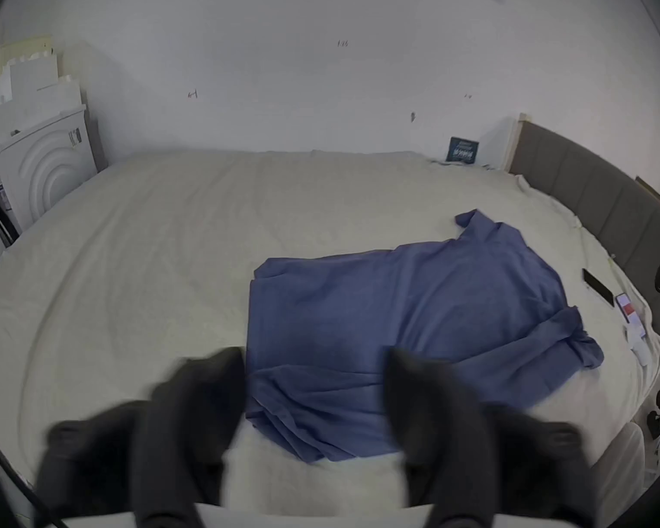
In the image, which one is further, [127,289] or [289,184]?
[289,184]

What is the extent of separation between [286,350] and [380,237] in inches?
11.78

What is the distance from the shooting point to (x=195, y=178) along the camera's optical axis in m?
0.654

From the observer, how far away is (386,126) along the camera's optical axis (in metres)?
0.951

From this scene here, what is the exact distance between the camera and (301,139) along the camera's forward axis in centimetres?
97.0

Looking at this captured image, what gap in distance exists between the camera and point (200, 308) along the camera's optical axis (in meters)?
0.325

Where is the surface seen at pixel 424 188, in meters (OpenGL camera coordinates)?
(0.299, 0.231, -0.709)

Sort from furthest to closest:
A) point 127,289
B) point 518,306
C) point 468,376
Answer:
point 518,306 → point 127,289 → point 468,376

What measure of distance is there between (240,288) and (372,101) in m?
0.946

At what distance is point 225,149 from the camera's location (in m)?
0.963

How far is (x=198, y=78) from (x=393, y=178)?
91.2 cm

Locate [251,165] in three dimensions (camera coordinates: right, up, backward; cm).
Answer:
(-26.6, 33.4, -75.8)

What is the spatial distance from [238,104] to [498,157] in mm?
1336

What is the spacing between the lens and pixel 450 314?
1.181 feet

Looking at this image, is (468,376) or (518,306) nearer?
(468,376)

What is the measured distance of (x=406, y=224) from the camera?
539mm

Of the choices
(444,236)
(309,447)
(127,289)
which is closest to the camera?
(309,447)

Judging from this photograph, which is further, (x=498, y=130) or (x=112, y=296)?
(x=498, y=130)

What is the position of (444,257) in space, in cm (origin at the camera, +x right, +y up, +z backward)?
(22.3, 1.0, -44.6)

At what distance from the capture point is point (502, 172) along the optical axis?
38.28 inches

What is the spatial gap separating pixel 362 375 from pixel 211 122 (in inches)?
43.84

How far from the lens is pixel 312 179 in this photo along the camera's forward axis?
0.687m

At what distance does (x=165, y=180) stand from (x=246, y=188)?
1.039 feet
